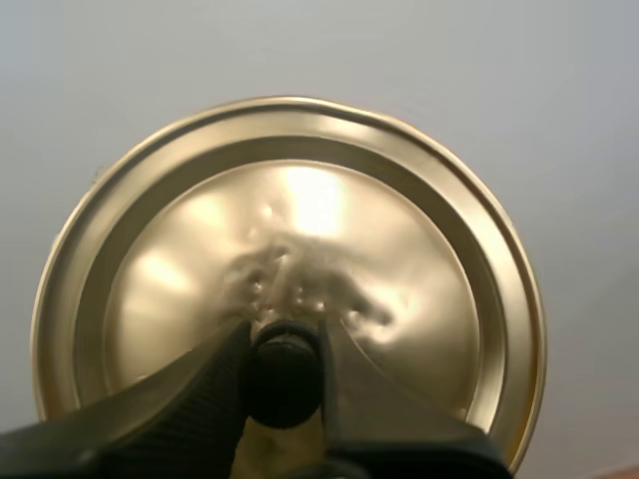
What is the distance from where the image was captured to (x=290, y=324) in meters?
0.121

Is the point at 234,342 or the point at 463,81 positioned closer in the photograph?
the point at 234,342

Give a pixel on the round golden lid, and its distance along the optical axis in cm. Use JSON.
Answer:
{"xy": [301, 221], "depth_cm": 13.5}

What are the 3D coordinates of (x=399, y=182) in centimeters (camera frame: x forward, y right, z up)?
(13.4, 2.5, 1.9)

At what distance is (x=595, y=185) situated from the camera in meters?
0.408

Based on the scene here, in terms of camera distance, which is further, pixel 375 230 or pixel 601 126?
pixel 601 126

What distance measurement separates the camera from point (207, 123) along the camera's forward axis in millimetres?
129

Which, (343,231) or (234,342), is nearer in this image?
(234,342)

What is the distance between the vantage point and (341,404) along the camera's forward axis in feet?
0.221

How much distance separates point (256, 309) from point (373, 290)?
0.042 meters

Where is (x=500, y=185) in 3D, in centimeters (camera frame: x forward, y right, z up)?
(39.6, 17.8, 5.5)

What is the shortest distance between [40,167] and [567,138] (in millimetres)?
517

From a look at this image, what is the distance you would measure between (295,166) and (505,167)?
32.2 cm

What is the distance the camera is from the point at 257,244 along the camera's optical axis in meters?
0.135

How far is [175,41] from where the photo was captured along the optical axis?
0.344m

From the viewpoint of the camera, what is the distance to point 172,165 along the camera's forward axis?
0.430 feet

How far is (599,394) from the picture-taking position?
539 mm

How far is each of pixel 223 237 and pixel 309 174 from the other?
37 millimetres
